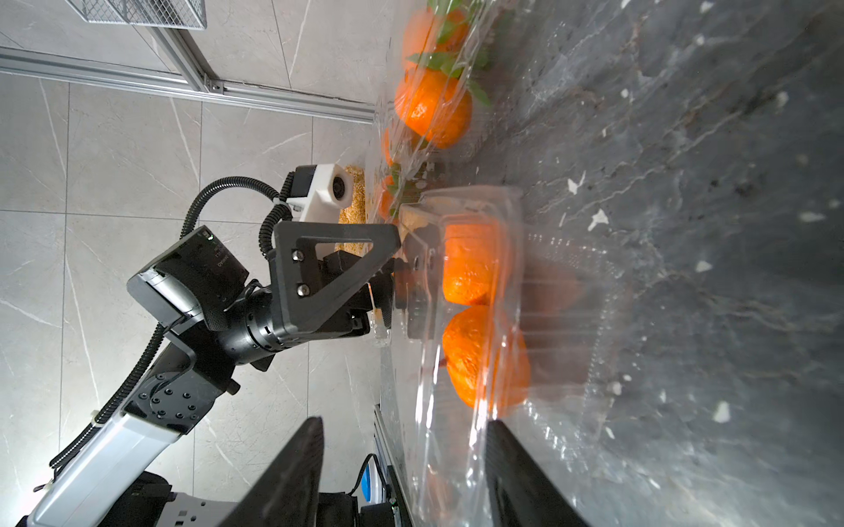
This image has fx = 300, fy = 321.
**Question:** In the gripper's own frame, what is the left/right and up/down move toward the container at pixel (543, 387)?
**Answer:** Right by 8.0 cm, down by 5.2 cm.

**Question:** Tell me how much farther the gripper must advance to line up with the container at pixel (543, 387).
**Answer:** 6.5 cm.

